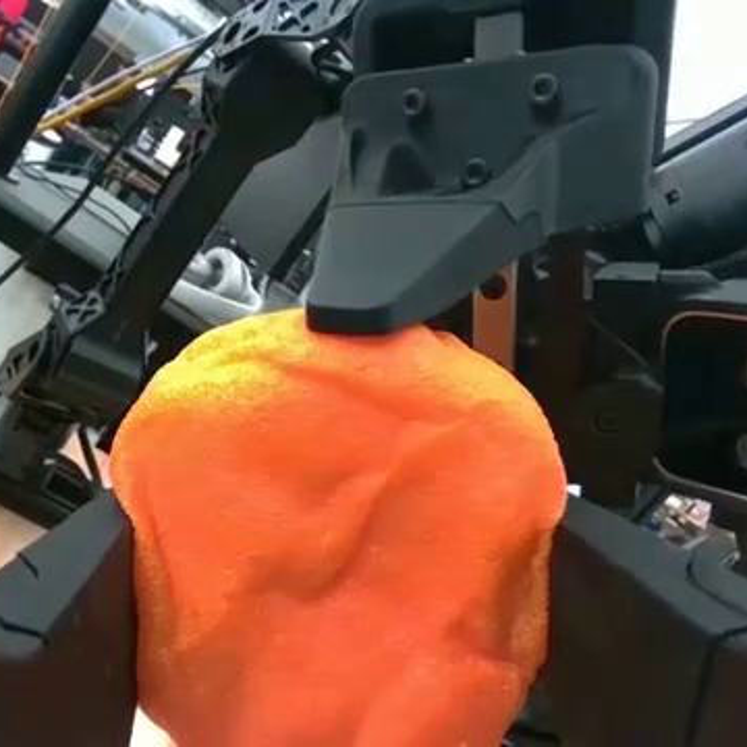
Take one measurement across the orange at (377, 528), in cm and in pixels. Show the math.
Physical size ~ 5.3 cm
Edge pixels: (133, 528), (555, 528)
Size in pixels = 555 - 133 = 422 px
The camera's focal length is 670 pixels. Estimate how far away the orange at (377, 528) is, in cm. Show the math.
Distance = focal length * physical size / size in pixels = 670 * 5.3 / 422 = 8.4 cm
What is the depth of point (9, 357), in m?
0.529
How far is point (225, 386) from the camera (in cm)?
8.3
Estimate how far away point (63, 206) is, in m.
0.926
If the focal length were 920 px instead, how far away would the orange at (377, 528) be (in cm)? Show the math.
Distance = focal length * physical size / size in pixels = 920 * 5.3 / 422 = 11.6 cm
